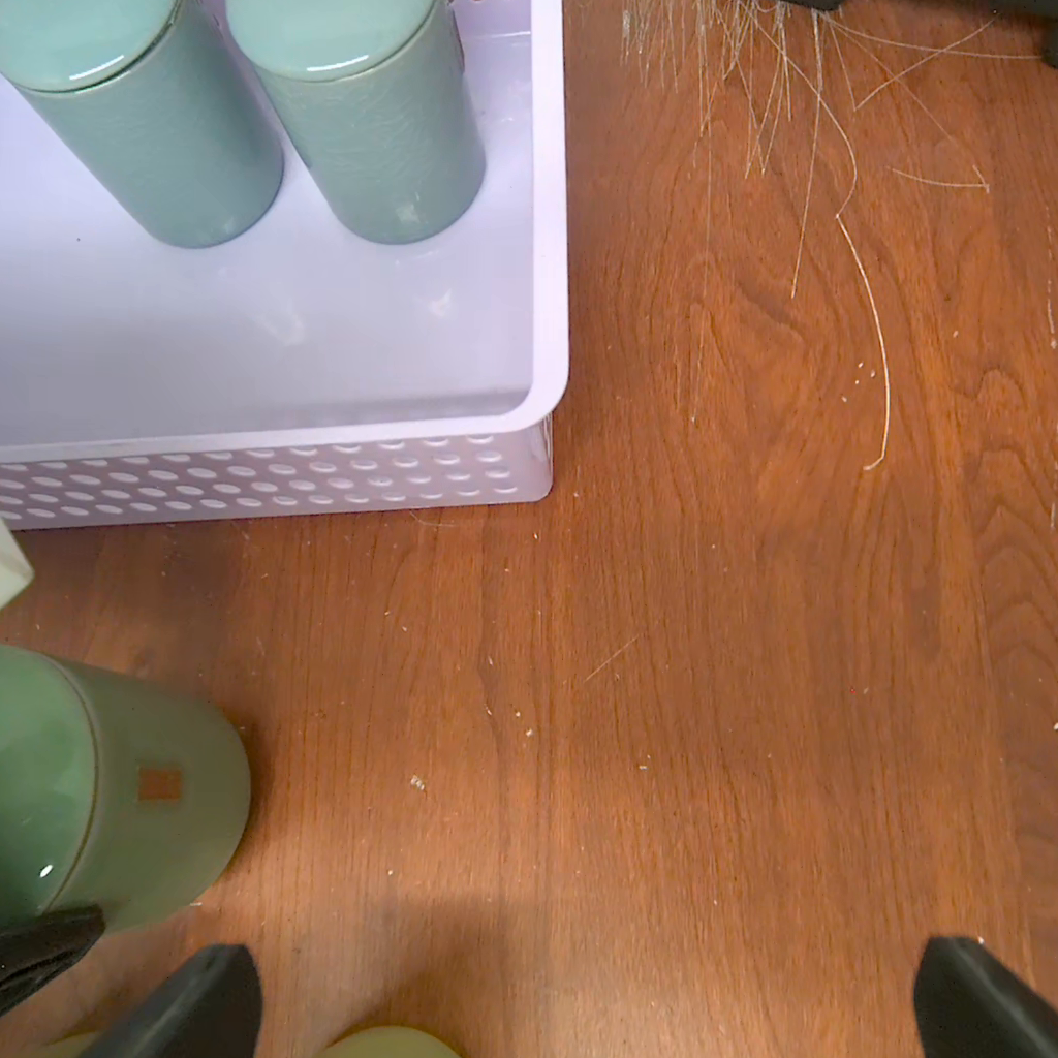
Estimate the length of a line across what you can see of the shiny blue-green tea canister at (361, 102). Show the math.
True size ≈ 7.1 cm
Edge pixels: (281, 119), (463, 81)
Size in the image = sqrt((463 - 281)^2 + (119 - 81)^2) = 186 px
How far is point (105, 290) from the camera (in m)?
0.324
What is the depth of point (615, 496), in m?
0.285
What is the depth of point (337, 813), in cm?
26.3
